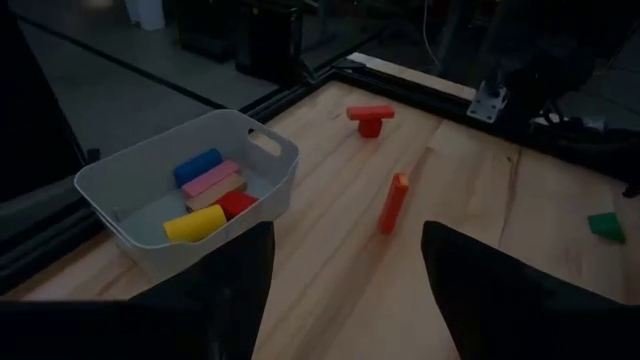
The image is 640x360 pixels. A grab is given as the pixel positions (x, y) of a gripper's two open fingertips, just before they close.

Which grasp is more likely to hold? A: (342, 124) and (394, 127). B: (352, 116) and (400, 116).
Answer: A

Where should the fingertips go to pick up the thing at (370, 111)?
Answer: [[342, 125], [393, 125]]

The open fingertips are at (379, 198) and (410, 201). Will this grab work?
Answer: Yes

